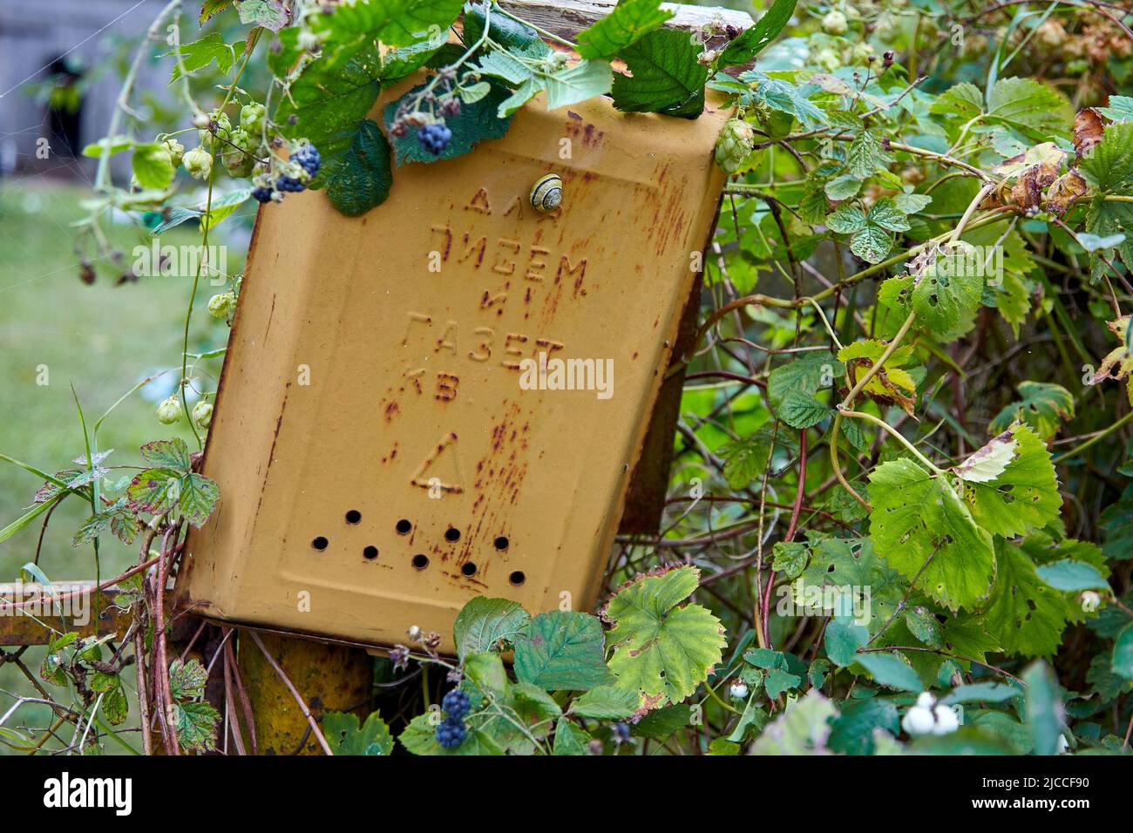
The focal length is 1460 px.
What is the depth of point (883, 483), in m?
0.878
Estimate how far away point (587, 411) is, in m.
0.895
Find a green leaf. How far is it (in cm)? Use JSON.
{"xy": [929, 534], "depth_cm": 87.6}
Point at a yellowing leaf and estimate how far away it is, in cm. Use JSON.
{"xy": [661, 637], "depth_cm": 89.7}
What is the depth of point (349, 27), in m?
0.781
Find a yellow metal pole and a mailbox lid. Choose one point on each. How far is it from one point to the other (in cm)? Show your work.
Yellow metal pole: pixel (309, 680), depth ≈ 95.3 cm
Mailbox lid: pixel (446, 379), depth ≈ 87.3 cm
Difference across the image ≈ 21.7 cm
Depth difference = 95.3 - 87.3 = 8.0 cm
Total distance = √(difference across the image² + depth difference²) = √(21.7² + 8.0²) = 23.1 cm
